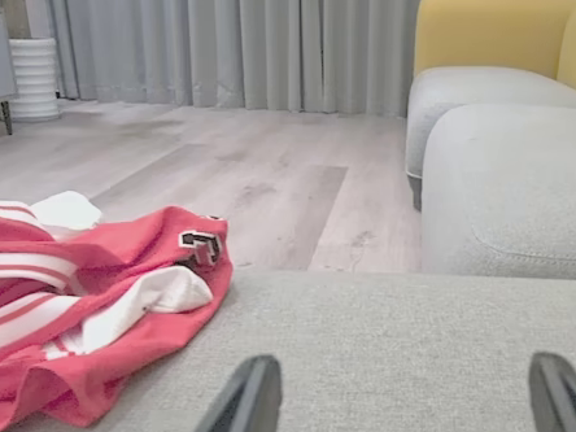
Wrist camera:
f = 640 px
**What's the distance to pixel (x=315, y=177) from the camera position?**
2.34 m

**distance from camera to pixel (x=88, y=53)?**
3.99 m

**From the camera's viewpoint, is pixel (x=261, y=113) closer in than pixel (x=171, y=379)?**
No

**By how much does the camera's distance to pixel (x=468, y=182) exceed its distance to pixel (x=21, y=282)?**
0.54 m

